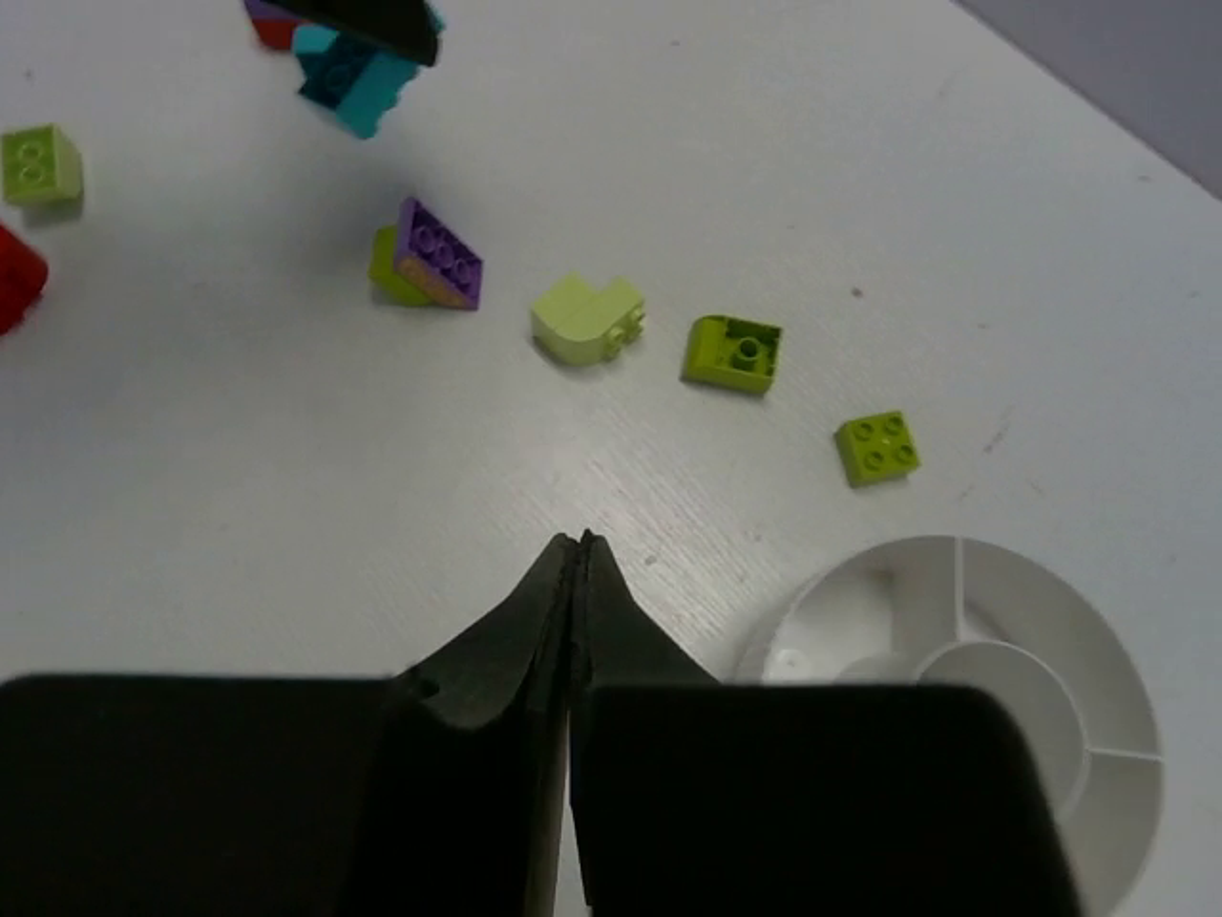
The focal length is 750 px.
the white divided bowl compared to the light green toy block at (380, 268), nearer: the white divided bowl
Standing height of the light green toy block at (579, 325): 32 mm
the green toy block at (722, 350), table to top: 23 mm
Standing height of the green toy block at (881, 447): 21 mm
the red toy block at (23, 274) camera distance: 401 mm
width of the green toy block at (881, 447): 36 mm
